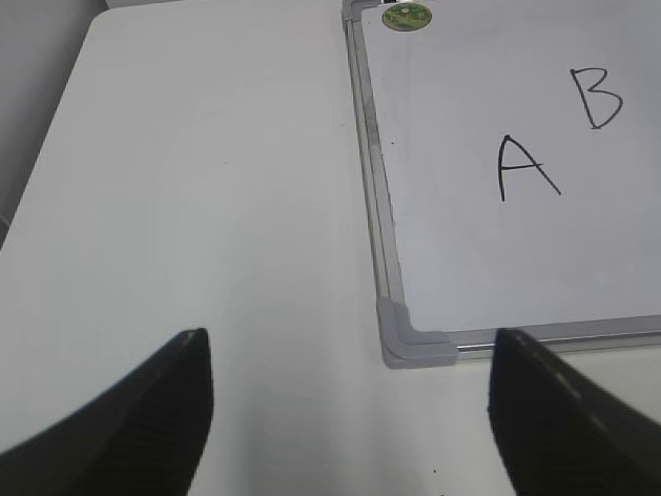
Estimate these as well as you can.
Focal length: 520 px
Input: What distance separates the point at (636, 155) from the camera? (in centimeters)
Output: It's 43.5 centimeters away.
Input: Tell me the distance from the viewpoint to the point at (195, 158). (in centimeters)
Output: Its depth is about 48.4 centimeters.
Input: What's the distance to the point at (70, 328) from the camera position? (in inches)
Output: Approximately 15.4 inches.
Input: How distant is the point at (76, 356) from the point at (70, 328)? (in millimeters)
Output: The distance is about 25 millimeters.
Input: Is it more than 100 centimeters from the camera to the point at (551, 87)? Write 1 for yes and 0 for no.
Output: 0
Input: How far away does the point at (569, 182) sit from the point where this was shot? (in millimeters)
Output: That's 424 millimeters.
